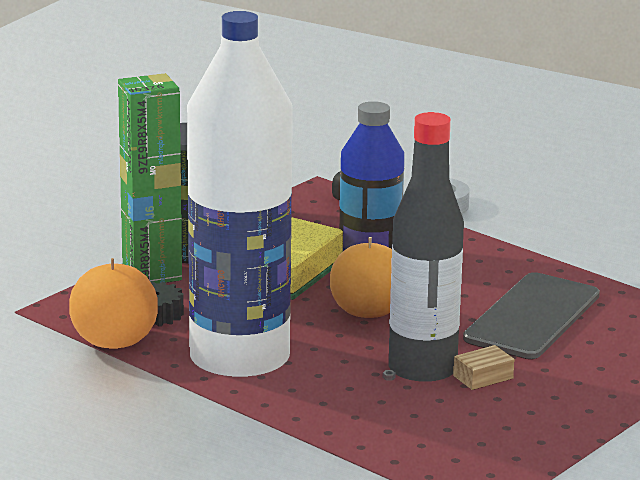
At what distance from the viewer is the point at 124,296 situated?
1.886m

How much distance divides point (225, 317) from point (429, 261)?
181mm

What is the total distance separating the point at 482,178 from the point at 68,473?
0.710 m

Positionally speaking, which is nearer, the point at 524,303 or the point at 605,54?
the point at 524,303

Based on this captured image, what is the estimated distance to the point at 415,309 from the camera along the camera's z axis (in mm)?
1852

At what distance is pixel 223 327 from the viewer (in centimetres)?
186.4

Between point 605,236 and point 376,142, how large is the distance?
27.4 cm

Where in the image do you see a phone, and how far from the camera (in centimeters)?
(531, 315), 197.8 centimeters

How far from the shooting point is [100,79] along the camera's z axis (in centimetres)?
253.4

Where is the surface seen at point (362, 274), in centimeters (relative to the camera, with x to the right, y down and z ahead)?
(3.8, 3.1, 194.8)

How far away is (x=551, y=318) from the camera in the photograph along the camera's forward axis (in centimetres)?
197.4

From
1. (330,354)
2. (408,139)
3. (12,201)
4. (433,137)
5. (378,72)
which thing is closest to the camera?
(433,137)

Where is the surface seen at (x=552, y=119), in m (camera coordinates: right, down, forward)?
(0.260, -0.135, 2.442)

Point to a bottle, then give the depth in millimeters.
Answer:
[239,208], 1815 millimeters

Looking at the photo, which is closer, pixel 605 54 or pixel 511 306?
pixel 511 306

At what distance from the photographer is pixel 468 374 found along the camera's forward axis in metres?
1.864

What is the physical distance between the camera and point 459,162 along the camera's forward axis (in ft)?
7.628

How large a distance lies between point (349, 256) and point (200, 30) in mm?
799

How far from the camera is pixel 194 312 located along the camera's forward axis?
6.171 feet
